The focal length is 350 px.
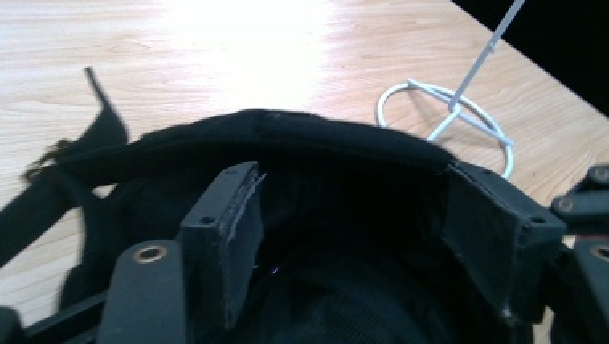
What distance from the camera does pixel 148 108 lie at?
26.0cm

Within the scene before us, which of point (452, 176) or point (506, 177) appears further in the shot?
point (506, 177)

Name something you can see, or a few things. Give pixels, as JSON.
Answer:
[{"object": "loose strap", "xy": [97, 126]}]

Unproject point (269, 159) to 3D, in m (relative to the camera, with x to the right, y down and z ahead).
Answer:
(-0.013, -0.004, 0.127)

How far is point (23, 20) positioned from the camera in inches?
11.42

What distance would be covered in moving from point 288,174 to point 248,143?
0.03 meters

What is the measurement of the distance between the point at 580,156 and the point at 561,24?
71.1 centimetres

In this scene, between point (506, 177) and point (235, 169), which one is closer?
point (235, 169)

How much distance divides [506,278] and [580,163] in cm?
36.5

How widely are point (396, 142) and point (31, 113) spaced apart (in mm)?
246

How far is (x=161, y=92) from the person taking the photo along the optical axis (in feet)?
0.90

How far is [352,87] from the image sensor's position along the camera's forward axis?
337 mm

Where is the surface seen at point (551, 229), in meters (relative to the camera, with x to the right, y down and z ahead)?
(0.049, 0.011, 0.067)

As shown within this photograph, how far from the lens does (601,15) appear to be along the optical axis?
30.77 inches

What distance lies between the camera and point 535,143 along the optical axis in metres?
0.35

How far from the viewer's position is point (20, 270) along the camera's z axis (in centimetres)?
17.5

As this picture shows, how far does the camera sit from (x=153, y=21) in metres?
0.33

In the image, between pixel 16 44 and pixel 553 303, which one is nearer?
pixel 553 303
